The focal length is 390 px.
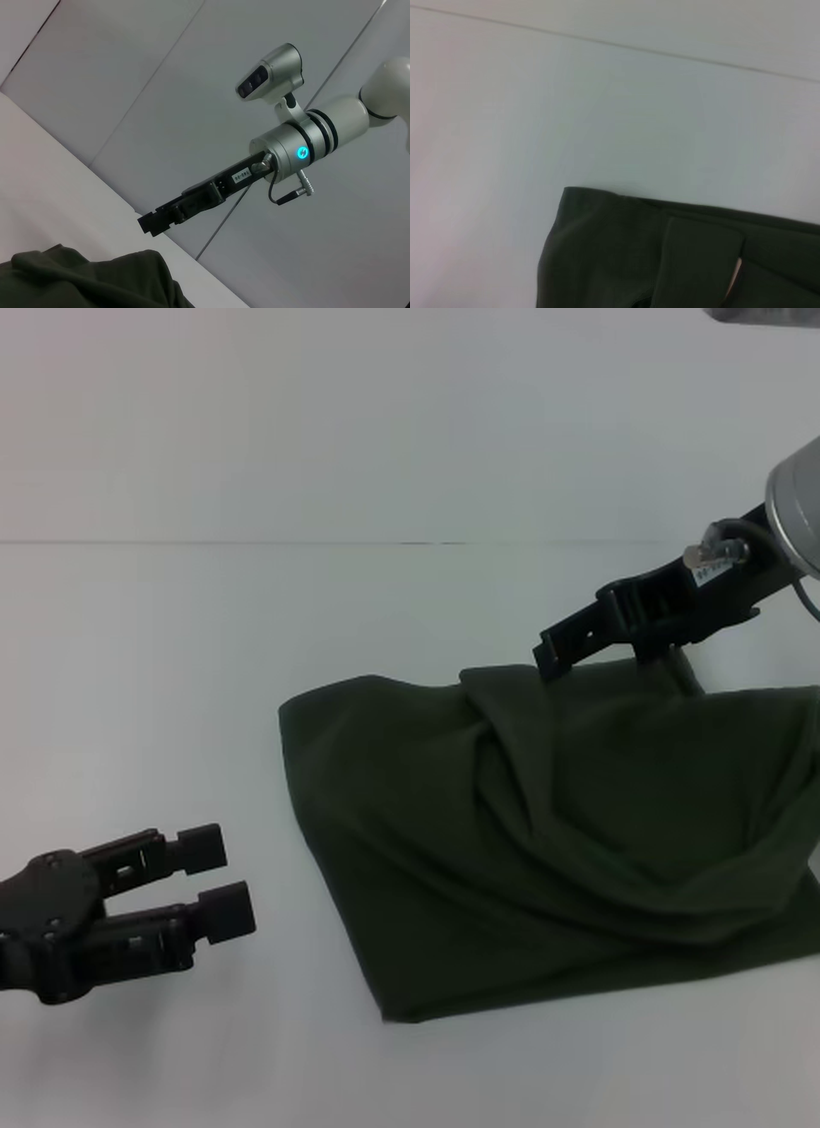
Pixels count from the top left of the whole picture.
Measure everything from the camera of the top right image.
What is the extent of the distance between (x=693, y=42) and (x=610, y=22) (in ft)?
0.374

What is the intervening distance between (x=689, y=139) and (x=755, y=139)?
0.061 metres

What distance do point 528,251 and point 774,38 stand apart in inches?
12.77

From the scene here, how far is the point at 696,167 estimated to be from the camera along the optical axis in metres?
0.359

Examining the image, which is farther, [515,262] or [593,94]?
[593,94]

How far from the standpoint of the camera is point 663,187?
0.361m

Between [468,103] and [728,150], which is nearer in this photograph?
[728,150]

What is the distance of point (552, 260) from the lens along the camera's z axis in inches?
13.47

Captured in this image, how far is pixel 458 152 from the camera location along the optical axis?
0.466 meters

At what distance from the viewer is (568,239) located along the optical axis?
345mm

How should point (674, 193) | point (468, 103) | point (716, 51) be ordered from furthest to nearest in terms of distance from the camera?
point (468, 103), point (716, 51), point (674, 193)

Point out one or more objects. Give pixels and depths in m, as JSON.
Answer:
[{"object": "shirt", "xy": [621, 251], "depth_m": 0.337}]

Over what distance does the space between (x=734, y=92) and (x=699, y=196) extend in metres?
0.114

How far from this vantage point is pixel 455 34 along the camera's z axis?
56.9cm

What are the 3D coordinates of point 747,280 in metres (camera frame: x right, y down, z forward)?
(0.097, 0.094, 0.296)

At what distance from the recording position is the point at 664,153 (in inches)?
14.91

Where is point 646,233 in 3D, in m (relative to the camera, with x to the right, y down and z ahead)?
(0.024, 0.069, 0.339)

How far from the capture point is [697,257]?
0.298 metres
